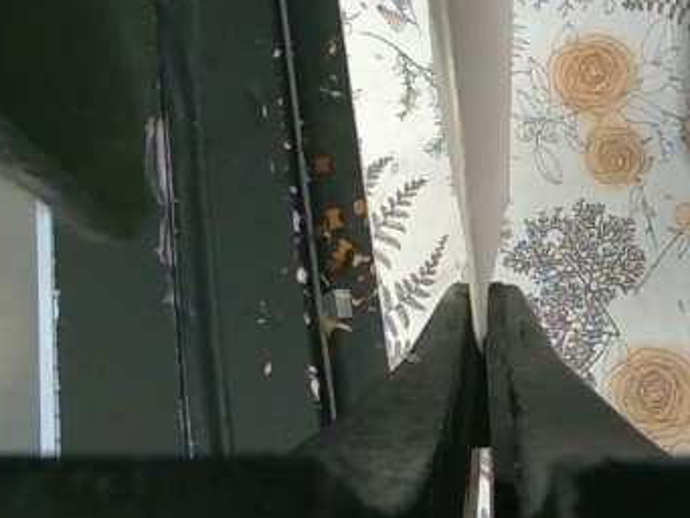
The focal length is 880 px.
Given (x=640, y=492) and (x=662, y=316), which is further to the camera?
(x=662, y=316)

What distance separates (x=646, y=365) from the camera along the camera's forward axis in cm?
35.1

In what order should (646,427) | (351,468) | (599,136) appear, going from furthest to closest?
(599,136)
(646,427)
(351,468)

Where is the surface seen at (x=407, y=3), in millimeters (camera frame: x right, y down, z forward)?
(31, -125, 422)

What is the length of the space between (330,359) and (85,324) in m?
0.115

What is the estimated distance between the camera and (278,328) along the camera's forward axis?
1.320 ft

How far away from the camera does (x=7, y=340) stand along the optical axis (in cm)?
43.9

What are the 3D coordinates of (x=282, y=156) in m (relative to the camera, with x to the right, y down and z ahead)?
(-0.028, -0.049, 0.422)

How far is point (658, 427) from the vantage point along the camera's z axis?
344 millimetres

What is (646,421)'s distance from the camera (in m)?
0.346

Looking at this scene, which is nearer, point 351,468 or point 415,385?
point 351,468

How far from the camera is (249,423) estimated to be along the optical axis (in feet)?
1.297

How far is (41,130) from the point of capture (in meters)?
0.092

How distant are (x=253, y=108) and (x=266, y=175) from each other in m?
0.036

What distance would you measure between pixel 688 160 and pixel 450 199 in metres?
0.107

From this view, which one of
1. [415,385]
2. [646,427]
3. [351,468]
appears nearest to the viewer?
[351,468]

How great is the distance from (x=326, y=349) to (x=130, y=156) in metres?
0.295

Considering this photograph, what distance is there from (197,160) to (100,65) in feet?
1.098

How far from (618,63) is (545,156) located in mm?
56

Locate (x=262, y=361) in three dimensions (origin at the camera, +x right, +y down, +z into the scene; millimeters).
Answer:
(-35, 44, 401)

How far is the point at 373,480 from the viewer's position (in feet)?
0.236

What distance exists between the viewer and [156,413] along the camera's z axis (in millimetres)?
407

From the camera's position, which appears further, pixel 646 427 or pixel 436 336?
pixel 646 427
